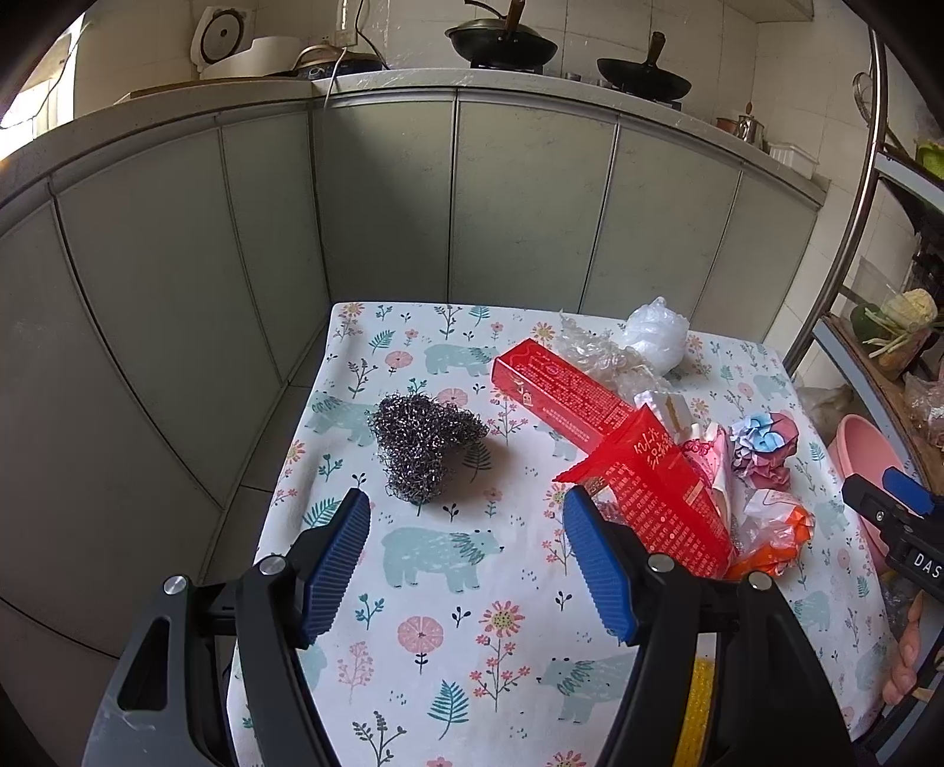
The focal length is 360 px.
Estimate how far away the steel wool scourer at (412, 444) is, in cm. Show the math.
Actual size: about 5.4 cm
Edge pixels: (386, 476), (446, 403)
Size in the image = sqrt((446 - 386)^2 + (476 - 403)^2) = 94 px
Depth = focal length * actual size / size in the image = 360 * 5.4 / 94 = 20.7 cm
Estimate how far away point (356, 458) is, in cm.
22.8
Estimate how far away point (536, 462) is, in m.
0.235
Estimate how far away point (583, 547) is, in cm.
9.8
